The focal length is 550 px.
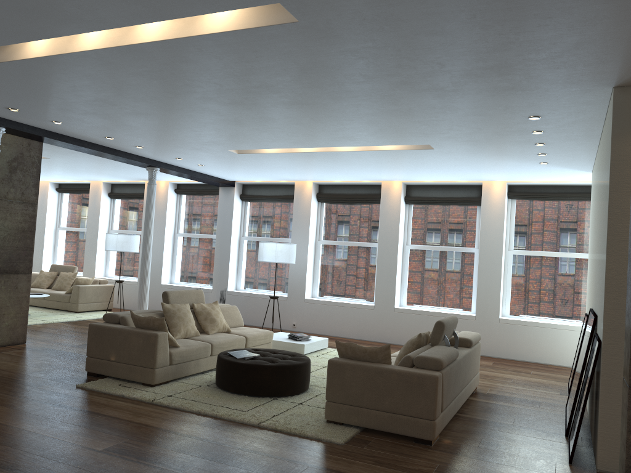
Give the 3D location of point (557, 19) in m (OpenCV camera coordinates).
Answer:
(1.43, -1.29, 3.23)

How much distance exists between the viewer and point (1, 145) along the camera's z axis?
289 inches

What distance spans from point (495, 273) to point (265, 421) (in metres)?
5.82

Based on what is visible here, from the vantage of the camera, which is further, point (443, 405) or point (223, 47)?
point (443, 405)

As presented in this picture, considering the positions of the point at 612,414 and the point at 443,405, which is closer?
the point at 612,414

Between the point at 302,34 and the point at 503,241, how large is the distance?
6728 mm

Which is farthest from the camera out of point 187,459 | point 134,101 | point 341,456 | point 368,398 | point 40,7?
point 134,101

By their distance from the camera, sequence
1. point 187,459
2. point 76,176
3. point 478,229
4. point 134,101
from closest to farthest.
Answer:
point 187,459 < point 134,101 < point 478,229 < point 76,176

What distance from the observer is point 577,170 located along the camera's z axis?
311 inches

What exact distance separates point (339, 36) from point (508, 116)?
7.83 feet

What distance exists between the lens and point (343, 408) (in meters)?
4.84

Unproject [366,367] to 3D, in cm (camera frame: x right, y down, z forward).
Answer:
(45, 115, 479)

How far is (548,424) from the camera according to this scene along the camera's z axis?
17.8 feet

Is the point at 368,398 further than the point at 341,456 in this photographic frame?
Yes

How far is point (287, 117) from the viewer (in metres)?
5.93

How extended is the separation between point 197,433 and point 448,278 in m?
6.58

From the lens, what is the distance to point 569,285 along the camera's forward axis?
9178 millimetres

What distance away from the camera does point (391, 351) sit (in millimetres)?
9187

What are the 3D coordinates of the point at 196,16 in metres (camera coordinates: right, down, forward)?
(-0.84, -1.55, 3.85)

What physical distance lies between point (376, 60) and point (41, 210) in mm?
12589

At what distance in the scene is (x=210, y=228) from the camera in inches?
486

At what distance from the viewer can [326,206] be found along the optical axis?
11.2 metres

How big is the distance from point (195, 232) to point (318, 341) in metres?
5.08
